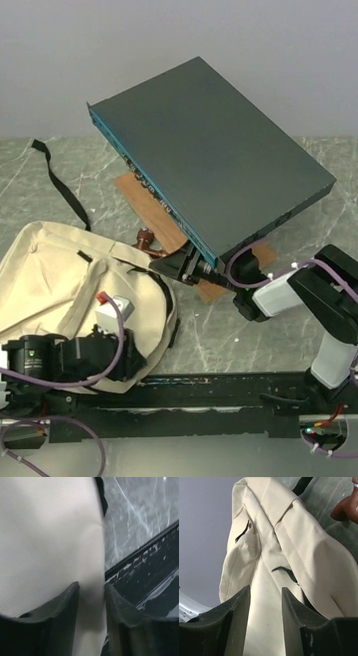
Sideways adjustment for the black rail @ (172, 562)? Use mm.
Answer:
right 130 mm
How much does the wrist need to advance for the fingertips to be even with the black rail @ (172, 562)? Use mm.
Answer:
99 mm
